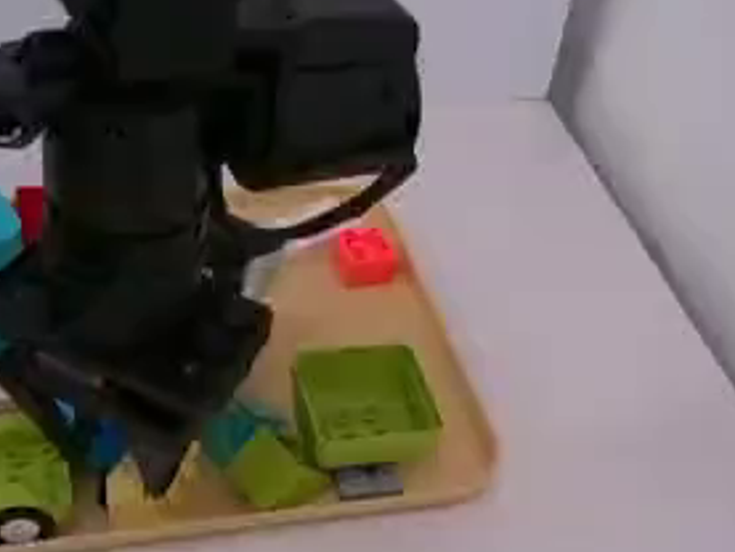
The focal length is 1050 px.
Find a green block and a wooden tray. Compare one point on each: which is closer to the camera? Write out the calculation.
Green block: at (362, 399), depth ≈ 52.0 cm
Wooden tray: at (319, 314), depth ≈ 61.4 cm
Comparison: 52.0 < 61.4
Answer: green block
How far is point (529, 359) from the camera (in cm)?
61.7
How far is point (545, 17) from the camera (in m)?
0.785
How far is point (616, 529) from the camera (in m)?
0.535
